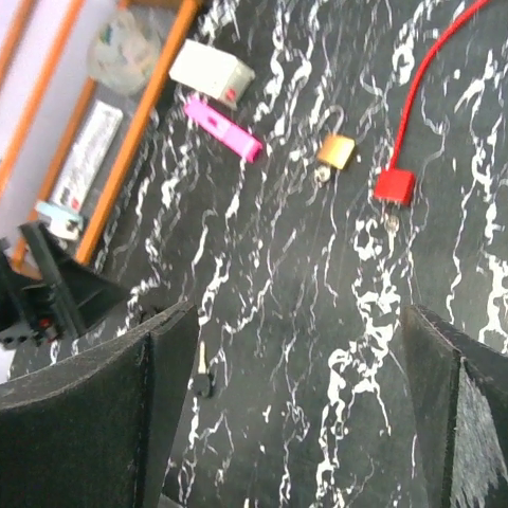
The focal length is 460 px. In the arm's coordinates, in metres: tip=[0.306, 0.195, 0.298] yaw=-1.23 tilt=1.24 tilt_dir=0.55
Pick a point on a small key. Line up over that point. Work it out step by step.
Small key: at (203, 376)
Where the gripper would land: (484, 366)
Gap right in the picture ~ -0.307 m
Gap up in the picture ~ 0.003 m
Picture right, in the arm's axes = (cos(yaw), sin(yaw)) = (cos(-1.23), sin(-1.23)) = (0.334, -0.942)
Picture up, in the arm's axes = (-sin(yaw), cos(yaw)) = (0.942, 0.334)
Move = gap right * picture right + gap up * picture up = -0.307 * (0.334, -0.942) + 0.003 * (0.942, 0.334) = (-0.100, 0.290) m
Target = tip + move = (0.306, 0.195) + (-0.100, 0.290) = (0.206, 0.485) m
Distance to move = sqrt((-0.100)**2 + 0.290**2) = 0.307 m
Lined up to begin with (within 0.02 m)? 0.307 >= 0.02, so no
